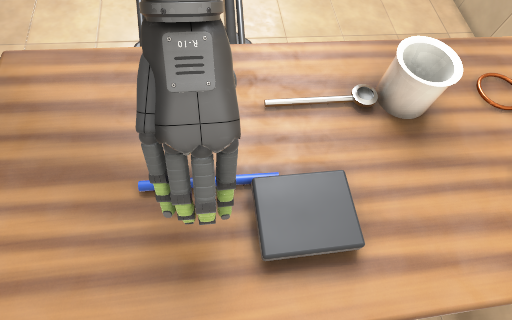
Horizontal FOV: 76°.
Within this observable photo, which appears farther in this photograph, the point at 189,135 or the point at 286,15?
the point at 286,15

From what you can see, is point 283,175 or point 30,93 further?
point 30,93

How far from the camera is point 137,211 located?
1.182 feet

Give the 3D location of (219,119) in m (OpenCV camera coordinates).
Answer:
(-0.027, -0.029, 0.237)

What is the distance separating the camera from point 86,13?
1.586m

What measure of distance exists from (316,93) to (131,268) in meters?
0.321

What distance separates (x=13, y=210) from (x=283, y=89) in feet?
1.156

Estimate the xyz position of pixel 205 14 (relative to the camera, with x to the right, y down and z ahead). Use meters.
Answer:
(-0.034, -0.099, 0.221)

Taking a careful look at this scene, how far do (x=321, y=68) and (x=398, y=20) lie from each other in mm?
1589

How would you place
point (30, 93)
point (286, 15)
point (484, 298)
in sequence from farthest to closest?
point (286, 15) → point (30, 93) → point (484, 298)

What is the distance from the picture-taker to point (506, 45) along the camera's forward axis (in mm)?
544

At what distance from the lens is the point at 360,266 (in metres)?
0.355

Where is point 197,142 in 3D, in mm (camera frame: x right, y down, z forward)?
(-43, -13, 237)

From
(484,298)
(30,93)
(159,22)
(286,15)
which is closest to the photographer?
(159,22)

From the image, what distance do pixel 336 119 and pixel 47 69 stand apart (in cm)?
39.4

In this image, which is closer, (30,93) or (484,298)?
(484,298)

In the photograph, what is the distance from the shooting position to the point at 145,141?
0.792 ft

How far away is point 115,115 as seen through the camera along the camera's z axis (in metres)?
0.414

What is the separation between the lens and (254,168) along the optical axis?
398mm

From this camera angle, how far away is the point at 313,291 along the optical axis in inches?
13.35

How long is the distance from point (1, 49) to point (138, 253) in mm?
1599

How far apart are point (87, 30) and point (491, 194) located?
66.89 inches

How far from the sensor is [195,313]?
320 millimetres
